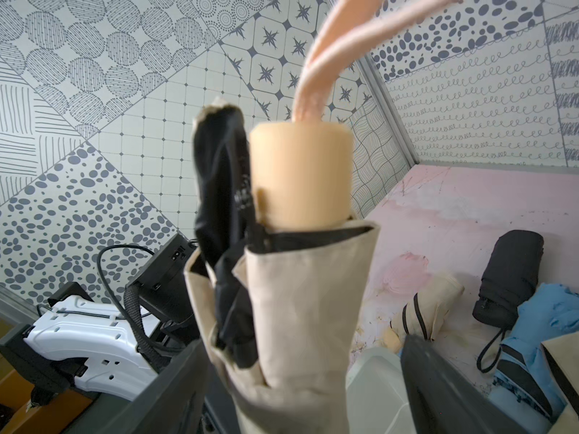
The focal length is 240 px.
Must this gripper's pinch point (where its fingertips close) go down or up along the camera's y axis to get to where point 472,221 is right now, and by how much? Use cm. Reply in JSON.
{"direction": "up", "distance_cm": 4.0}

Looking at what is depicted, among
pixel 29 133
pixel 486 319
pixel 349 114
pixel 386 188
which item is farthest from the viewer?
pixel 386 188

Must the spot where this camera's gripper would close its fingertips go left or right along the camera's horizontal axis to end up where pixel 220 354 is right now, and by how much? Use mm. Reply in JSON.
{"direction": "left", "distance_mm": 28}

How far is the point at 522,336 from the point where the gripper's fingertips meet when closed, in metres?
0.363

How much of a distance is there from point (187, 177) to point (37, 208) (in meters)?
0.294

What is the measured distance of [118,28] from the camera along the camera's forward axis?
1.685ft

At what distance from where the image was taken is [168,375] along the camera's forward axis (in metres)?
0.076

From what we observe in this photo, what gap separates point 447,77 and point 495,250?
38.9 centimetres

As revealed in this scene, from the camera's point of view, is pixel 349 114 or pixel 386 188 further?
pixel 386 188

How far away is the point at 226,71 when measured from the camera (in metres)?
0.598

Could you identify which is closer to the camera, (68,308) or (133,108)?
(68,308)

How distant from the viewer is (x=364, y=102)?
738 mm

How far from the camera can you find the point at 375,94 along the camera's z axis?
732 millimetres

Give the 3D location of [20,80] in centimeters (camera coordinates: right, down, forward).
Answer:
(-50.6, -24.2, 48.3)

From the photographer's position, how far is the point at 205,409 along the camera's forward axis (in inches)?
6.05

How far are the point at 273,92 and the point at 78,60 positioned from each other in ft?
1.331

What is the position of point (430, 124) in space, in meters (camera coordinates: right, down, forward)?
(0.409, -0.251, 0.677)

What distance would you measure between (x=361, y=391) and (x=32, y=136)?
724mm

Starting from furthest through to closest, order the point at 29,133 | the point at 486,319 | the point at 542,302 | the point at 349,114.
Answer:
1. the point at 349,114
2. the point at 29,133
3. the point at 486,319
4. the point at 542,302

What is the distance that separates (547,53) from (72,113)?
35.22 inches

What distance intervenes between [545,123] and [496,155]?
13.0 cm

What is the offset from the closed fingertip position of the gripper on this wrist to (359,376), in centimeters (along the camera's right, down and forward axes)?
(8.1, 13.4, 20.2)

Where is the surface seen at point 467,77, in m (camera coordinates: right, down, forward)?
(0.396, -0.289, 0.510)

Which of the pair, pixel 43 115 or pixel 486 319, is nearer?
pixel 486 319

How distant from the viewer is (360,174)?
0.785 metres

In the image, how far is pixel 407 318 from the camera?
0.410m

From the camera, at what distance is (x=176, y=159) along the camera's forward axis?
60.3cm
